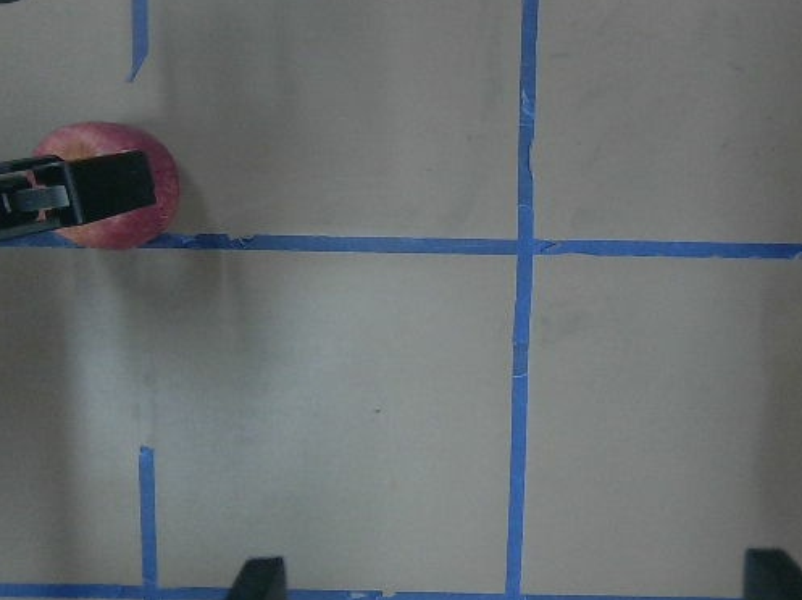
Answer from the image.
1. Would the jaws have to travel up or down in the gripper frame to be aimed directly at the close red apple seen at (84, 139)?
up
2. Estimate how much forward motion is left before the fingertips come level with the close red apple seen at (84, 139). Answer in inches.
11.0
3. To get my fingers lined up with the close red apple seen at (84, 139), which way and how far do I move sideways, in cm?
left: 22.3
